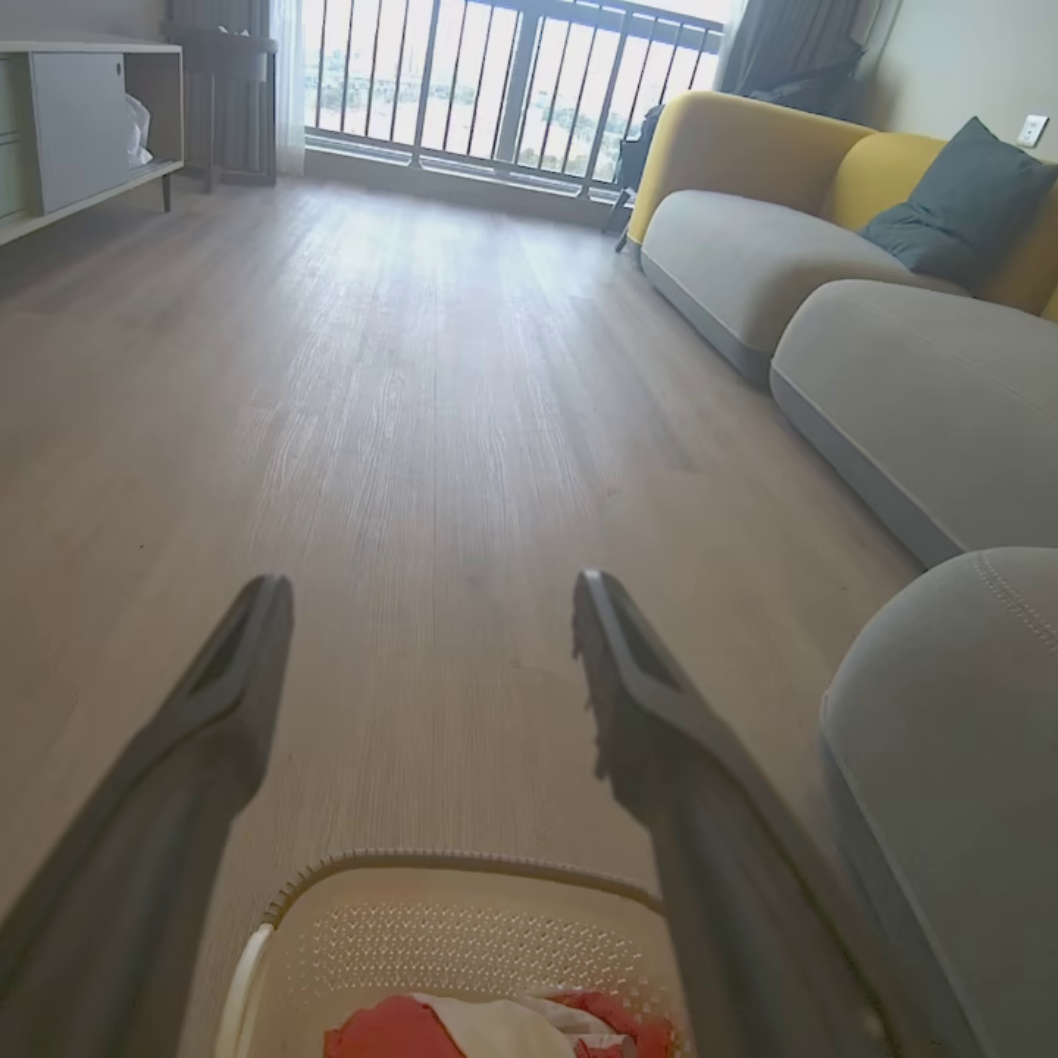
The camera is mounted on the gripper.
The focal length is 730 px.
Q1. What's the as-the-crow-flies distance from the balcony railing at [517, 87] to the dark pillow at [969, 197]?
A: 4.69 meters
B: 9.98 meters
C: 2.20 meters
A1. C

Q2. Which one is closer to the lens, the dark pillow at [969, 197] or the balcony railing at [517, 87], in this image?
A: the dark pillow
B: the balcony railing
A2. A

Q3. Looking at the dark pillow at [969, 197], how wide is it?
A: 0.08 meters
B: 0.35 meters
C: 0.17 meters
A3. B

